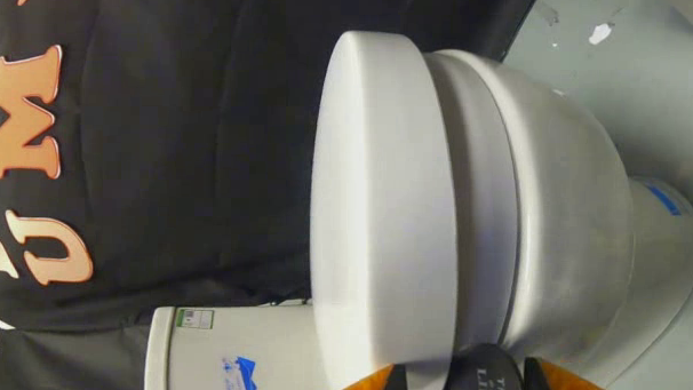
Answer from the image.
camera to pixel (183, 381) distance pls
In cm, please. 45.5 cm.
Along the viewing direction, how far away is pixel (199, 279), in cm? 135.6 cm.
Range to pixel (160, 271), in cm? 127.3 cm.
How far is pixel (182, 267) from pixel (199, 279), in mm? 101 mm.
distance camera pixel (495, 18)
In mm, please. 1084 mm.
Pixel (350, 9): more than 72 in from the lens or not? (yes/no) No.
